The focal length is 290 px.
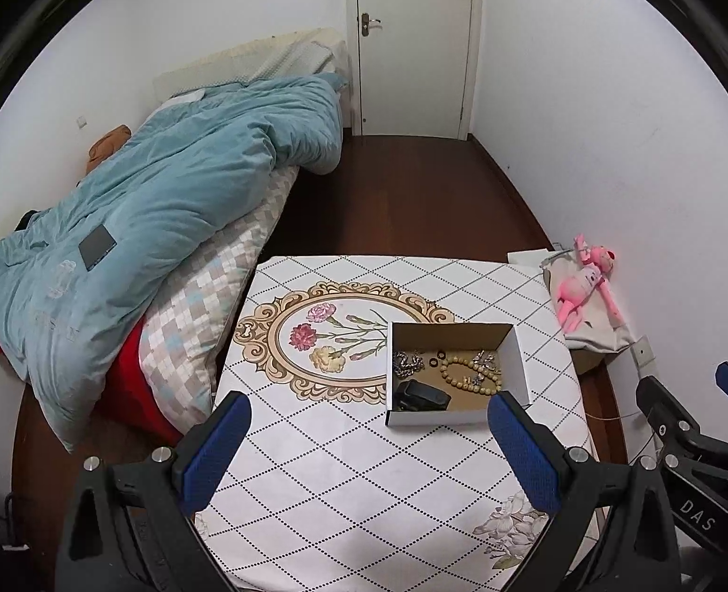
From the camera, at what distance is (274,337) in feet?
1.428

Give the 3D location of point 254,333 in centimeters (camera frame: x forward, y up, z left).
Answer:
(43.9, -5.9, 17.5)

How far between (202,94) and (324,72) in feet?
2.871

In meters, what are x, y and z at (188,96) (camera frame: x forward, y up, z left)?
(1.380, 1.405, 1.221)

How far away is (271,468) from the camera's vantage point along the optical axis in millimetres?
310

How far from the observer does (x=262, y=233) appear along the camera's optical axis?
62.1 cm

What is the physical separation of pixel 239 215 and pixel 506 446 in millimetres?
637

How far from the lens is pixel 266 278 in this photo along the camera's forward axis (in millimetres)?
512

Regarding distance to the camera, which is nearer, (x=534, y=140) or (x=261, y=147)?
(x=261, y=147)

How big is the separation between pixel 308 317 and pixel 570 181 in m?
1.134

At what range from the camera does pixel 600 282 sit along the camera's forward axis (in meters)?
0.710

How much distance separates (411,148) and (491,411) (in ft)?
6.946

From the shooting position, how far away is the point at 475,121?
1.825 meters

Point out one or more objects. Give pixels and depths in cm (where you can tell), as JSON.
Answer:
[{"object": "open cardboard box", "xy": [515, 360], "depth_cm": 33.9}, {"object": "pink plush toy", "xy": [584, 290], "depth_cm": 72.4}, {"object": "silver chain", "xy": [407, 363]}, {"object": "shut door", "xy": [412, 58]}, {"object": "patterned cloth", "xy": [346, 460], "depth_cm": 32.0}, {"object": "teal duvet", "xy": [143, 214], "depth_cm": 39.1}]

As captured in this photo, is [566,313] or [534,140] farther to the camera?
[534,140]

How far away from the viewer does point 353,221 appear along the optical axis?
133.0cm

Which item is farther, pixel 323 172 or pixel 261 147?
pixel 323 172

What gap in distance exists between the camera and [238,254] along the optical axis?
0.543m
